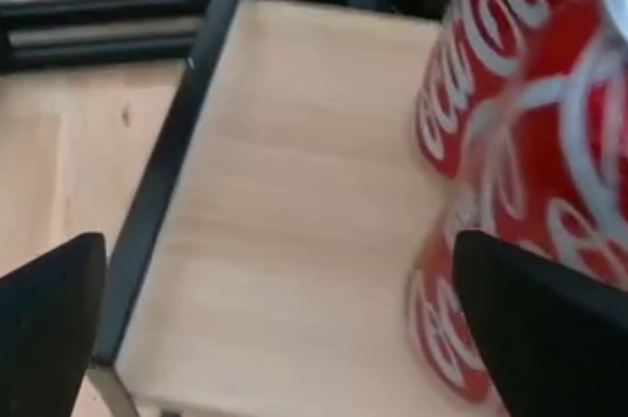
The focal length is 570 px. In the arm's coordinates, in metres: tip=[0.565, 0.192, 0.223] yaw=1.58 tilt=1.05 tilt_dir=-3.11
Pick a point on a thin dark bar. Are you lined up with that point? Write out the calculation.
Thin dark bar: at (128, 265)
Spot straight below the gripper: (275, 389)
Gap right in the picture ≈ -0.043 m
Gap up in the picture ≈ 0.023 m
Picture right, in the arm's axes = (cos(yaw), sin(yaw)) = (cos(1.58), sin(1.58)) = (-0.009, 1.000)
Picture up, in the arm's axes = (-sin(yaw), cos(yaw)) = (-1.000, -0.009)
Move = gap right × picture right + gap up × picture up = -0.043 × (-0.009, 1.000) + 0.023 × (-1.000, -0.009) = (-0.023, -0.043) m
New position = tip + move = (0.565, 0.192) + (-0.023, -0.043) = (0.542, 0.149) m
Length of the move = √((-0.023)² + (-0.043)²) = 0.049 m
Lined up (within 0.02 m)? 0.049 ≥ 0.02, so no
